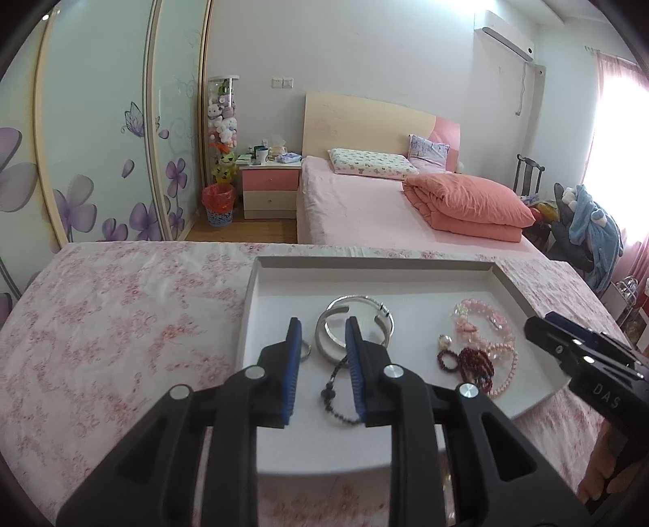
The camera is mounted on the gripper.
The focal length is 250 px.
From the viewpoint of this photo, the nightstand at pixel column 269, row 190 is 1839 millimetres away.
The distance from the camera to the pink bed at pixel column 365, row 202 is 1317 millimetres.
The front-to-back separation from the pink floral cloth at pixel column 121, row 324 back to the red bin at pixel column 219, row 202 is 1532 millimetres.
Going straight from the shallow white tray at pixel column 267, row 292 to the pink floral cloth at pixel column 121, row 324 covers 173 millimetres.
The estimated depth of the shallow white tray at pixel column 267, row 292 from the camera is 262 millimetres.
